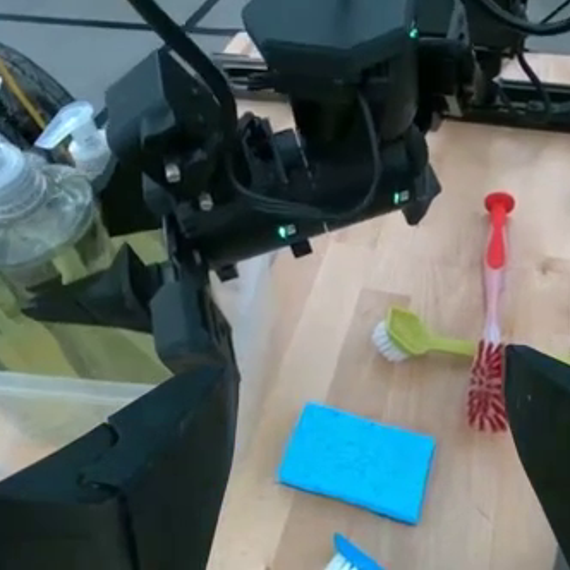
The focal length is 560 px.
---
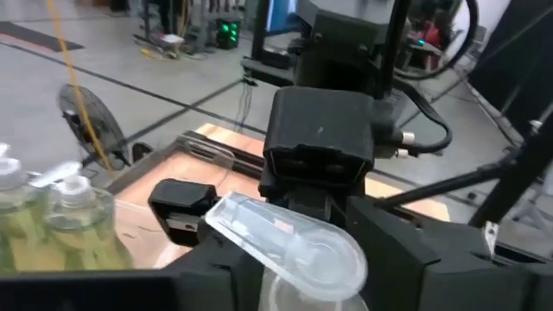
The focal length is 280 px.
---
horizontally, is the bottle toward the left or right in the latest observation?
left
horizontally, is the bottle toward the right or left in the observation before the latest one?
left
